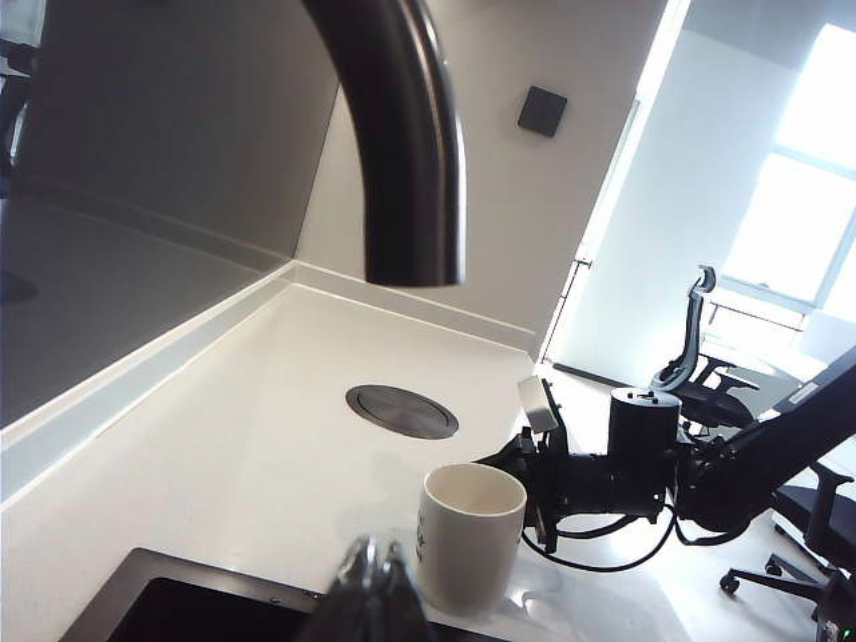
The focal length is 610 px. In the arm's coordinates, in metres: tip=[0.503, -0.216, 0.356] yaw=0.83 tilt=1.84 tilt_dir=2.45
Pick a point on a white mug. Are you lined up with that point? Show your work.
White mug: at (474, 502)
Spot straight below the gripper: below the picture
Error right in the picture ~ 0.083 m
Error up in the picture ~ 0.390 m
Picture right, in the arm's axes = (cos(yaw), sin(yaw)) = (cos(0.83), sin(0.83)) = (0.675, 0.738)
Picture up, in the arm's axes = (-sin(yaw), cos(yaw)) = (-0.738, 0.675)
Move = error right * picture right + error up * picture up = 0.083 * (0.675, 0.738) + 0.390 * (-0.738, 0.675) = (-0.232, 0.325) m
Goal = tip + move = (0.503, -0.216) + (-0.232, 0.325) = (0.271, 0.109) m
Length of the move = sqrt((-0.232)**2 + 0.325**2) = 0.399 m
Lined up (within 0.02 m)? 0.399 >= 0.02, so no
